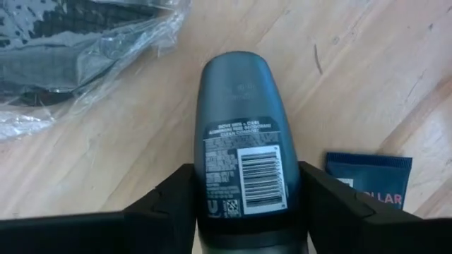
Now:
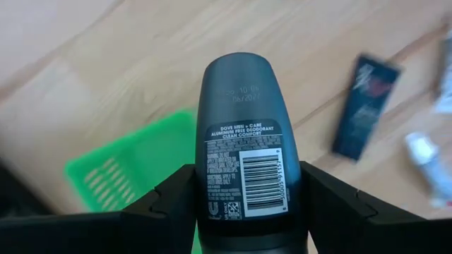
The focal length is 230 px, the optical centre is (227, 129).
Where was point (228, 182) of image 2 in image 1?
moved
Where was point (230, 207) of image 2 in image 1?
moved
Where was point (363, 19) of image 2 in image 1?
[323, 82]
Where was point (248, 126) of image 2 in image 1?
moved
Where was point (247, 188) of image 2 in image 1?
moved
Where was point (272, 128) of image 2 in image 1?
moved
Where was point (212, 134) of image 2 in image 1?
moved
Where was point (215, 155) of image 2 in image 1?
moved
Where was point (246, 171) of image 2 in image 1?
moved
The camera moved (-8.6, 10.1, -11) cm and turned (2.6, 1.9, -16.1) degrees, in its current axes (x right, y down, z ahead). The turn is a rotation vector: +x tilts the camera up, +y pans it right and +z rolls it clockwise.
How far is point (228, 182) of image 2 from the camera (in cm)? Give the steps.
In image 1: it moved, so can't triangulate
Depth ~ 7.9 cm
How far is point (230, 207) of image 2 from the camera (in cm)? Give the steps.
In image 1: it moved, so can't triangulate
Depth ~ 7.7 cm
